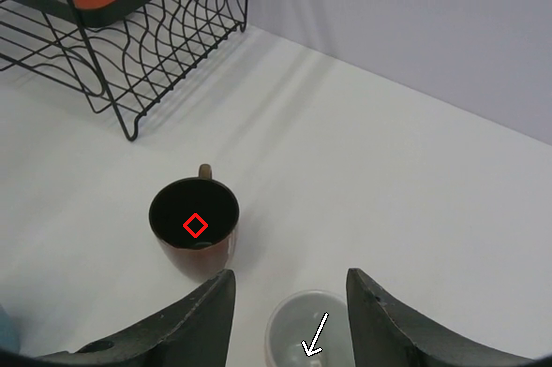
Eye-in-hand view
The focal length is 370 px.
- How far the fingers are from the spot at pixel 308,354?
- Approximately 7.3 in
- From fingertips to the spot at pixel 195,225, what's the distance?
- Approximately 7.7 in
